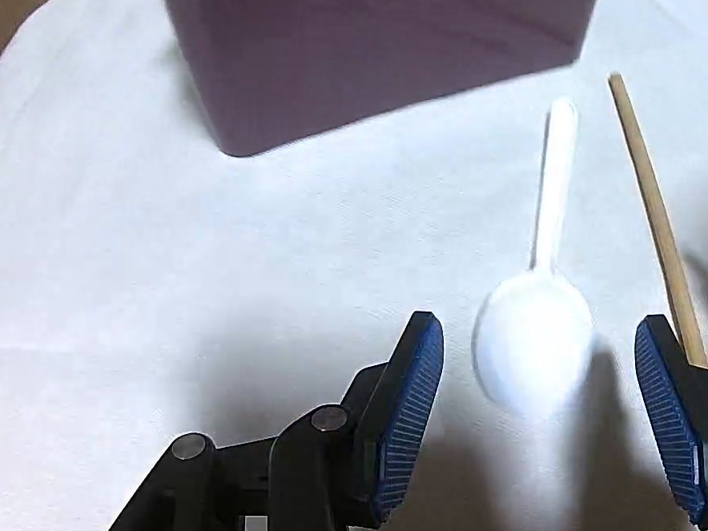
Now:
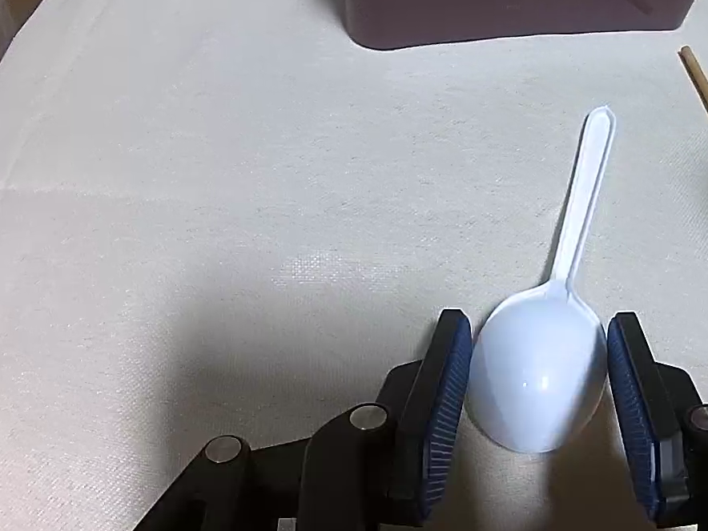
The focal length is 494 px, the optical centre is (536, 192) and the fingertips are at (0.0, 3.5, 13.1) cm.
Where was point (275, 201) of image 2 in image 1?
[152, 341]
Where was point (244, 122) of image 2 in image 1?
[122, 258]
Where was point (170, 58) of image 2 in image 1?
[58, 193]
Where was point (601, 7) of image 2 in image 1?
[477, 62]
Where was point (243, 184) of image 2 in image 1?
[125, 326]
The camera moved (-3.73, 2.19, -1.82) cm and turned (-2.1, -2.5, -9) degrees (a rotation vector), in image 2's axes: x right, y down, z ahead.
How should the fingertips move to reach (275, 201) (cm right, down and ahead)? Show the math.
Match in image 1: (152, 341)
Lens distortion: too large to triangulate
Estimated depth ≈ 13.9 cm
Right of the camera ≈ -8.2 cm
Down from the camera ≈ 0.3 cm
Offset = (right, down, depth) - fingertips = (-8.2, 0.3, 13.9) - (0.0, 3.5, 13.1) = (-8.2, -3.2, 0.8) cm
Would the fingertips close on that exact spot? no
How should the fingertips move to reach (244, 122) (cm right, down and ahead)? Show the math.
Match in image 1: (122, 258)
Lens distortion: too large to triangulate
Estimated depth ≈ 15.3 cm
Right of the camera ≈ -10.4 cm
Down from the camera ≈ -2.5 cm
Offset = (right, down, depth) - fingertips = (-10.4, -2.5, 15.3) - (0.0, 3.5, 13.1) = (-10.4, -6.0, 2.2) cm
Would the fingertips close on that exact spot? no
